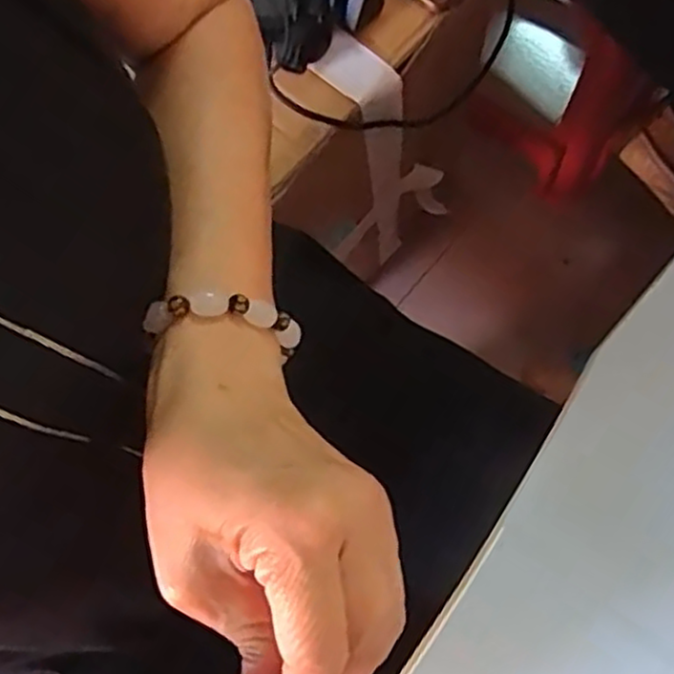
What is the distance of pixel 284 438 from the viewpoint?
23.3cm

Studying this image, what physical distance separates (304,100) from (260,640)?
0.464 metres

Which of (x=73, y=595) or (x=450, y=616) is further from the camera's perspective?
(x=73, y=595)

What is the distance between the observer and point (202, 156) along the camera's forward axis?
31.1 cm

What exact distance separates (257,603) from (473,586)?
107 mm

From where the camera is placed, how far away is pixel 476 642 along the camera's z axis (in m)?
0.294

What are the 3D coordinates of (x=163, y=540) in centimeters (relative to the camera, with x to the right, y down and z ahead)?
(-5.6, 6.6, 23.4)

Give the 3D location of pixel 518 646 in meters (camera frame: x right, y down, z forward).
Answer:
(0.074, 0.126, 0.289)

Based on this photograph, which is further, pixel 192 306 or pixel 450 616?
pixel 450 616

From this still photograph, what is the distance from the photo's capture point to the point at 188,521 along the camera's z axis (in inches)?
8.92

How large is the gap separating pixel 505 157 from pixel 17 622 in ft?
2.767

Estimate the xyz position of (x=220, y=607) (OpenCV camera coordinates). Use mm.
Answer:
(-38, 87, 233)

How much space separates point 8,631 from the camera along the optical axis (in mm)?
374

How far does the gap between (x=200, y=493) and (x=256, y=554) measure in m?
0.029

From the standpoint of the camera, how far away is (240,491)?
0.696 ft

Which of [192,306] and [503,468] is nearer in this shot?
[192,306]

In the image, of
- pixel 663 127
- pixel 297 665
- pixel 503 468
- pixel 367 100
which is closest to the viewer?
pixel 297 665

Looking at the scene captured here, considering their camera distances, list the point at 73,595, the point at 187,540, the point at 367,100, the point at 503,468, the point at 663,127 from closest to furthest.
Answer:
the point at 187,540 < the point at 73,595 < the point at 503,468 < the point at 367,100 < the point at 663,127

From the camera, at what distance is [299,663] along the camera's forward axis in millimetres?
204

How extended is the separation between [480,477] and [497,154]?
0.627 metres

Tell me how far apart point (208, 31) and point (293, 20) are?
27.9 centimetres

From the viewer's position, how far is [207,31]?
33.5 cm

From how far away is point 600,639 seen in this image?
28.3 cm
